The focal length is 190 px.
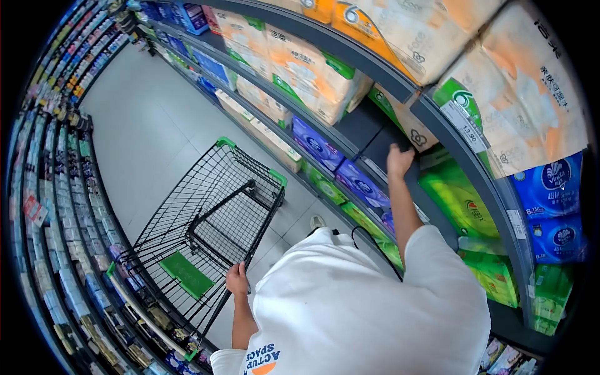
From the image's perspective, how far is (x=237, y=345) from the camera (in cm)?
35.5

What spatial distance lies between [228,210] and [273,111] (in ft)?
1.908

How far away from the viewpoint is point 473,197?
378 mm

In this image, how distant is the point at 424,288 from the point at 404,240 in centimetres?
21.2

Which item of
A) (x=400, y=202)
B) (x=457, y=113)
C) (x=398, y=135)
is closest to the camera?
(x=457, y=113)

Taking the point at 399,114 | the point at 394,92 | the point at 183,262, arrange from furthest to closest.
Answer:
the point at 183,262
the point at 399,114
the point at 394,92

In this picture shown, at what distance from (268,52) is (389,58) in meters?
0.374

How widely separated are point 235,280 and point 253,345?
1.161ft

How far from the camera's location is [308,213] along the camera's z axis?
144.8 centimetres

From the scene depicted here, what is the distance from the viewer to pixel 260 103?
0.889 metres

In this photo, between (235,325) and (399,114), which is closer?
(235,325)

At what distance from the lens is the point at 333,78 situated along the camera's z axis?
14.80 inches

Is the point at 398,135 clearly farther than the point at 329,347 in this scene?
Yes

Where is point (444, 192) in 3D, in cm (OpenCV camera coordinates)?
(44.9, 0.0, 47.9)

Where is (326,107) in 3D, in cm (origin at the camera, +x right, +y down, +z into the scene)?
(7.0, -23.9, 50.1)

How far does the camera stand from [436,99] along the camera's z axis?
22.3cm

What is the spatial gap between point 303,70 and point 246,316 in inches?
27.59

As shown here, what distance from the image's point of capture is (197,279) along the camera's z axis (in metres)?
0.782

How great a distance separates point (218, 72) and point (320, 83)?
2.764 ft

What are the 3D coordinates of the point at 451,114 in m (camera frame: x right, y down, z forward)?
(0.233, -0.122, 0.211)

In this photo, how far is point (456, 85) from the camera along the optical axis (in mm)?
175

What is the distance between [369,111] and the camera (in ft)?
1.990

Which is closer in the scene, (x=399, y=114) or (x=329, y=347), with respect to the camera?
(x=329, y=347)
